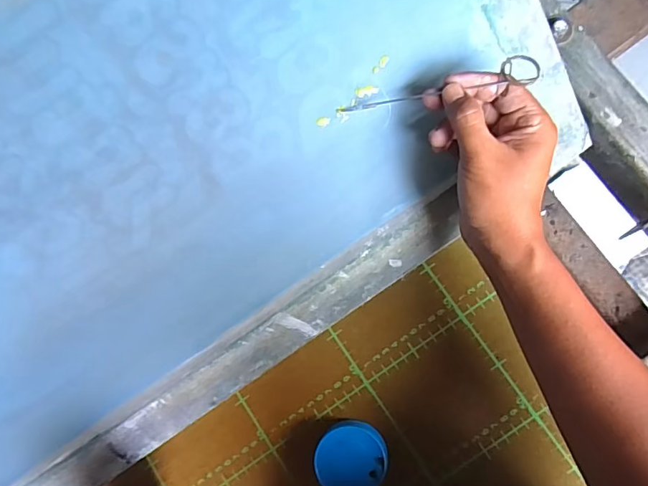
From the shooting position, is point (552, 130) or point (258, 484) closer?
point (552, 130)

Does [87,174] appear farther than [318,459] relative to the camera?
No

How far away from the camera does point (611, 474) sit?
0.280 meters

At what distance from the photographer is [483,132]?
0.299 meters

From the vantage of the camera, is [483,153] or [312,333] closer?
[483,153]

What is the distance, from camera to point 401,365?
0.402m

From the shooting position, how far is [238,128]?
1.097 ft

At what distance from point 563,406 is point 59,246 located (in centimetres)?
36.2

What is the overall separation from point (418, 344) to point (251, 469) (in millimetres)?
185

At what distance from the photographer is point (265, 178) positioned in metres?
0.347

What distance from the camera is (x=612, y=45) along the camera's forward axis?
1.404 feet

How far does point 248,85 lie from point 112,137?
0.095 m

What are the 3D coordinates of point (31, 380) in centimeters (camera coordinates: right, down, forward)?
(-22.1, 10.5, 36.7)

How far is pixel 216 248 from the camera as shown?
1.170 ft

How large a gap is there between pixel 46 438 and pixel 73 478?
0.149ft

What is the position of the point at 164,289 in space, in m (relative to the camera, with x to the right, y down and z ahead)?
(-0.118, 0.036, 0.358)

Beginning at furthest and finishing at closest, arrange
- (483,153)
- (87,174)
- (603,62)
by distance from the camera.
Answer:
(603,62), (87,174), (483,153)

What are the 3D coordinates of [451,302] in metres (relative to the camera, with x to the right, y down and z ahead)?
(0.112, 0.052, 0.403)

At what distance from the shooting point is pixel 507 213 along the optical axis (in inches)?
11.84

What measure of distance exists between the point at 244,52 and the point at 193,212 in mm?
114

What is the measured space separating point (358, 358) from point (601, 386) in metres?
0.195

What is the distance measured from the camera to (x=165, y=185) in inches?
13.38

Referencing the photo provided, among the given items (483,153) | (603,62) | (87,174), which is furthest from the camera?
(603,62)
